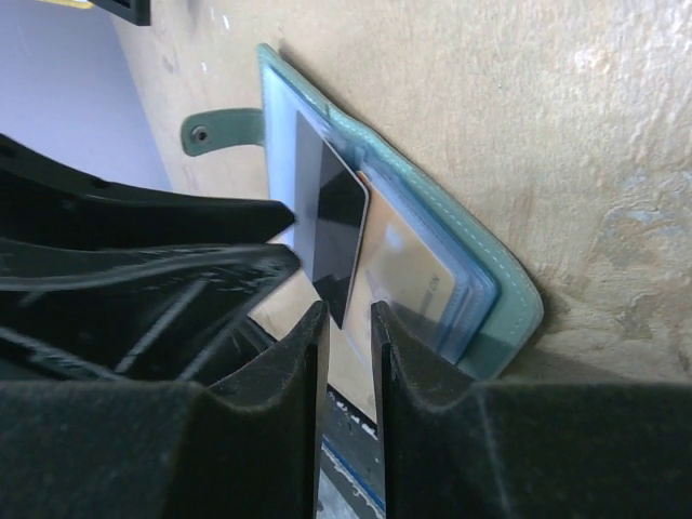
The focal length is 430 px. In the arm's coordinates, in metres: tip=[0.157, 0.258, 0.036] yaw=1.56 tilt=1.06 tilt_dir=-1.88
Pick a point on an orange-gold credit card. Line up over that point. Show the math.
Orange-gold credit card: at (400, 273)
Spot straight below the gripper: (385, 296)
Error right in the picture ≈ 0.008 m
Error up in the picture ≈ 0.016 m
Picture right, in the arm's axes = (cos(yaw), sin(yaw)) = (cos(1.56), sin(1.56)) = (0.011, 1.000)
Picture up, in the arm's axes = (-sin(yaw), cos(yaw)) = (-1.000, 0.011)
Move = error right × picture right + error up × picture up = 0.008 × (0.011, 1.000) + 0.016 × (-1.000, 0.011) = (-0.016, 0.008) m
Goal = tip + move = (0.157, 0.258) + (-0.016, 0.008) = (0.141, 0.266) m
Distance to move = √((-0.016)² + 0.008²) = 0.018 m
Lined up before moving (within 0.02 m)? 0.018 < 0.02, so yes
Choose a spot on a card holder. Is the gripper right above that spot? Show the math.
Card holder: at (515, 316)
Spot straight below the gripper: (385, 296)
Error right in the picture ≈ 0.049 m
Error up in the picture ≈ 0.027 m (as if seen from straight overhead; perspective puts the point's pixel below the landing spot)
Picture right, in the arm's axes = (cos(yaw), sin(yaw)) = (cos(1.56), sin(1.56)) = (0.011, 1.000)
Picture up, in the arm's axes = (-sin(yaw), cos(yaw)) = (-1.000, 0.011)
Move = error right × picture right + error up × picture up = 0.049 × (0.011, 1.000) + 0.027 × (-1.000, 0.011) = (-0.026, 0.049) m
Goal = tip + move = (0.157, 0.258) + (-0.026, 0.049) = (0.131, 0.307) m
Distance to move = √((-0.026)² + 0.049²) = 0.055 m
Lined up (within 0.02 m)? 0.055 ≥ 0.02, so no
